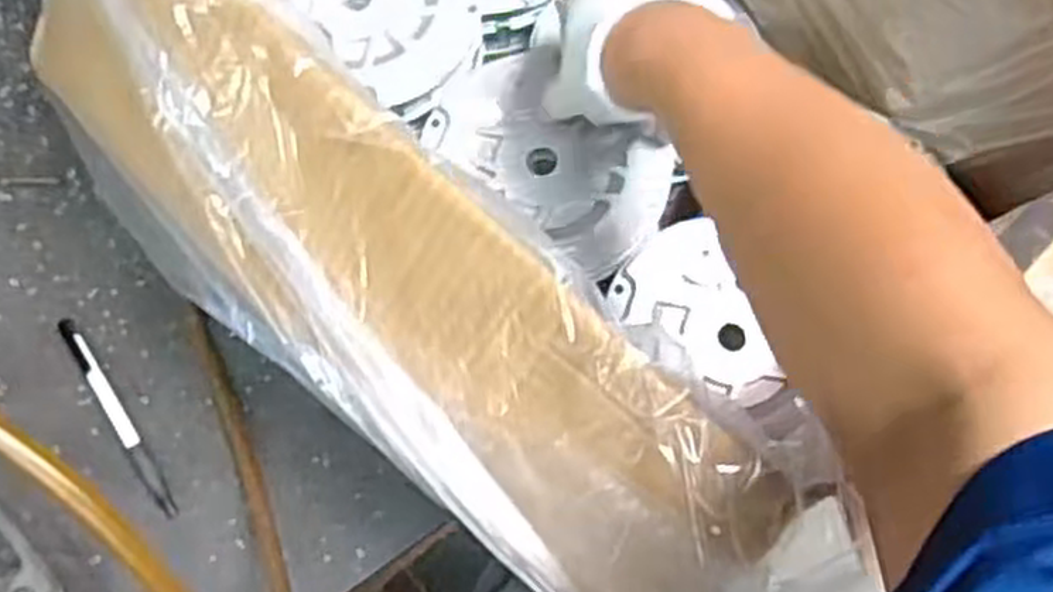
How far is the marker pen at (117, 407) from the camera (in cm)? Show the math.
Edges: (63, 319), (173, 516)
Real span across the line of sight ≈ 13.7 cm
Span in pixels = sqrt((173 - 63)^2 + (516 - 319)^2) = 226 px
Focal length ≈ 1040 px
Depth = focal length * real span / span in pixels = 1040 * 13.7 / 226 = 63.0 cm
